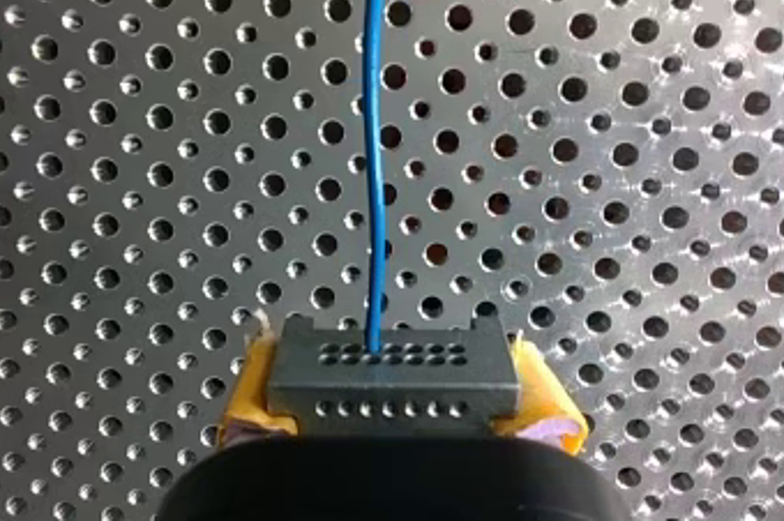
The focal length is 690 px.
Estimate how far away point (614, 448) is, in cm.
26.6
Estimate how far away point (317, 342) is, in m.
0.119
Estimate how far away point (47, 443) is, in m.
0.277
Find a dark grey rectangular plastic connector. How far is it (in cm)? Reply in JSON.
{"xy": [436, 386], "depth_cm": 10.8}
